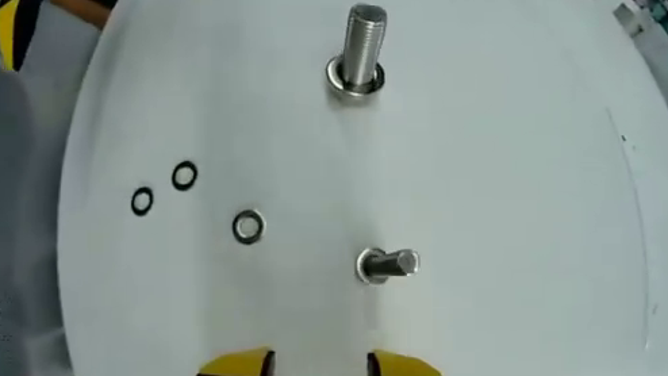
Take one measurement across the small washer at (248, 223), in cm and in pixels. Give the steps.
Real size: about 1.9 cm
Endpoints: (248, 210), (248, 244)
Size in pixels = 244 - 210 = 34 px
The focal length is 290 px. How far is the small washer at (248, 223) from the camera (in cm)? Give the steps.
Depth = focal length * real size / size in pixels = 290 * 1.9 / 34 = 16.2 cm
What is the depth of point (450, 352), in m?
0.142
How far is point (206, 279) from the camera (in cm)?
15.1
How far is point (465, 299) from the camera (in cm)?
14.7
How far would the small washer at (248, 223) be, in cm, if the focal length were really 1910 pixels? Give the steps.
Depth = focal length * real size / size in pixels = 1910 * 1.9 / 34 = 106.7 cm
